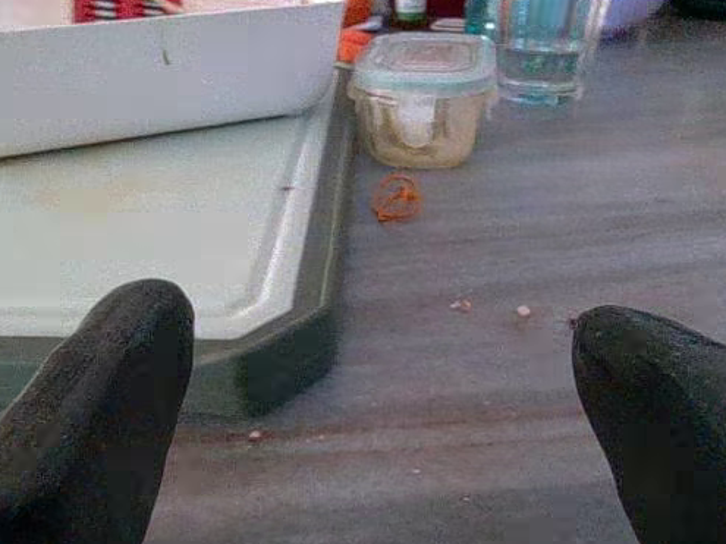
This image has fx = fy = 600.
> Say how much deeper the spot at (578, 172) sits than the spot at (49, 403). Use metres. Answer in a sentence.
Compared with the spot at (49, 403), the spot at (578, 172) is farther from the lens by 0.21 meters.
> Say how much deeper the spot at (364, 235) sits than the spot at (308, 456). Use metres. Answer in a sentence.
Compared with the spot at (308, 456), the spot at (364, 235) is farther from the lens by 0.09 meters.
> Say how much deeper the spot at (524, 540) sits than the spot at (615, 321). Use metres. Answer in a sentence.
Compared with the spot at (615, 321), the spot at (524, 540) is farther from the lens by 0.03 meters.
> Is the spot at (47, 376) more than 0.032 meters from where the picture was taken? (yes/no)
yes
